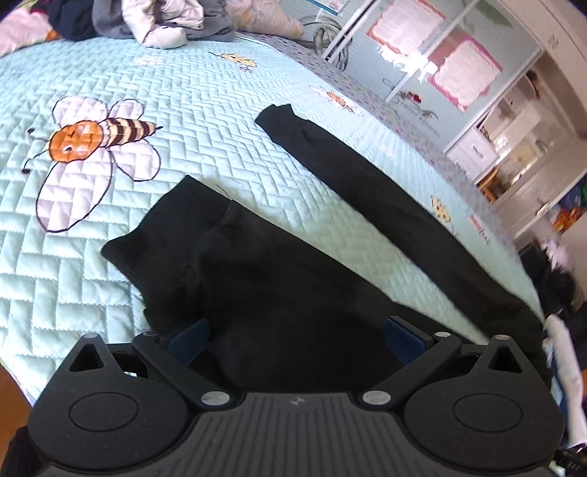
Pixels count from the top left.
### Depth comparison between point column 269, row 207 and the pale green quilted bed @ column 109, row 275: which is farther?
I'd go with point column 269, row 207.

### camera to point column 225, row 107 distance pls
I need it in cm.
Around 33.3 cm.

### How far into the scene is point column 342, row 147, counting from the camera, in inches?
The camera is 16.1 in from point column 342, row 147.

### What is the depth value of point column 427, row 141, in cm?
Its depth is about 124.7 cm.

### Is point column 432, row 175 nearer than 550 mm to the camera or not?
No.

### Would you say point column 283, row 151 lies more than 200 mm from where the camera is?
Yes.

